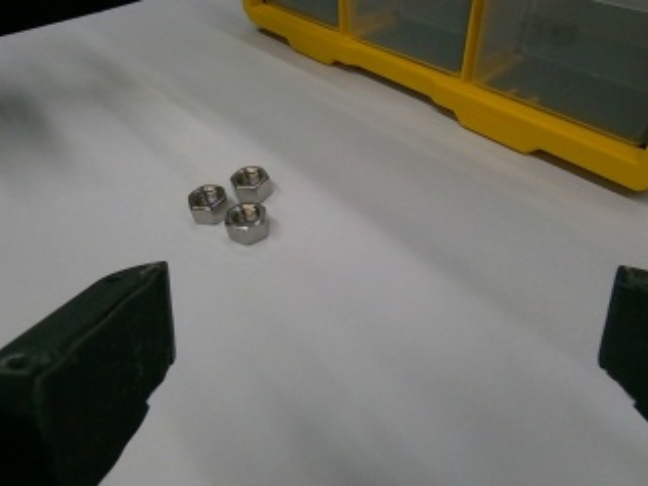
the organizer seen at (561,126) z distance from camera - 25 cm
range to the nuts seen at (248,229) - 23 cm
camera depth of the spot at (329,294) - 21 cm
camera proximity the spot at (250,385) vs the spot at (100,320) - the spot at (100,320)
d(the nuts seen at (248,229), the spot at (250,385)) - 8 cm
